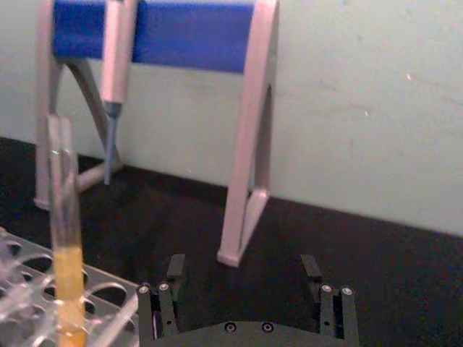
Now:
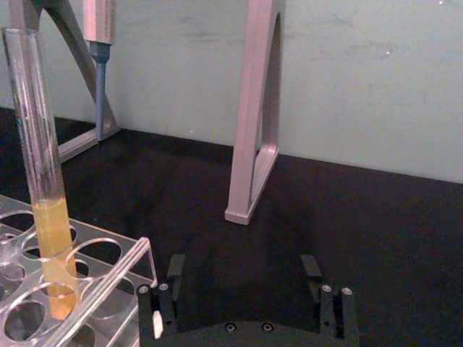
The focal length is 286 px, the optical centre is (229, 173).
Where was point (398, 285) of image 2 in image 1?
[370, 329]
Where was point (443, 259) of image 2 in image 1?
[412, 305]
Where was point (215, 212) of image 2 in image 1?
[209, 253]
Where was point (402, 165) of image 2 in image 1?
[382, 212]
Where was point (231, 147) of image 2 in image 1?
[226, 187]
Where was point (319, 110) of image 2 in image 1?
[307, 159]
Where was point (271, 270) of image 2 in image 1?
[257, 311]
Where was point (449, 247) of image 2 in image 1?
[419, 294]
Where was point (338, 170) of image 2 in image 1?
[323, 214]
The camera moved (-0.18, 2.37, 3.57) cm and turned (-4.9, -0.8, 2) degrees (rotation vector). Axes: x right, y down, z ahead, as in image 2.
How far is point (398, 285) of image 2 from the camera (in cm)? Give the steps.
Match in image 1: (370, 329)
Lens distortion: small
Corrected for the turn = (370, 329) rotated by (4.9, 0.8, -2) degrees = (374, 295)
Parallax in x = 374 − 398 = -24 px
Pixels from centre = 374 − 229 = 145 px
Depth = (focal length × move right − pixels from centre × move ahead) / parallax = (286 × (-0.18) − 145 × 3.57) / (-24) = (-51.48 − 517.65) / (-24) = -569.13 / (-24) = 23.7 cm
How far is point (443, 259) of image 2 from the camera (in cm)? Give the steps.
Match in image 1: (412, 305)
Lens distortion: small
Corrected for the turn = (412, 305) rotated by (4.9, 0.8, -2) degrees = (415, 271)
Parallax in x = 415 − 443 = -28 px
Pixels from centre = 415 − 229 = 186 px
Depth = (focal length × move right − pixels from centre × move ahead) / parallax = (286 × (-0.18) − 186 × 3.57) / (-28) = (-51.48 − 664.02) / (-28) = -715.5 / (-28) = 25.6 cm
